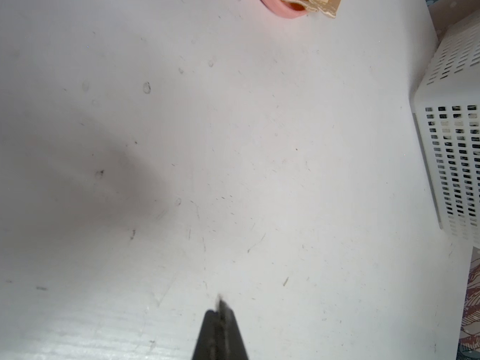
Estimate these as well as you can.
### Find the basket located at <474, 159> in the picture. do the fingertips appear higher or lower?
The fingertips are lower in the picture.

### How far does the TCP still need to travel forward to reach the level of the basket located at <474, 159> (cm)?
Approximately 22.3 cm.

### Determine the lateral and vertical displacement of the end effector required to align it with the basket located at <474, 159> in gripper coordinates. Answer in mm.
You'd move 331 mm to the right and 24 mm down.

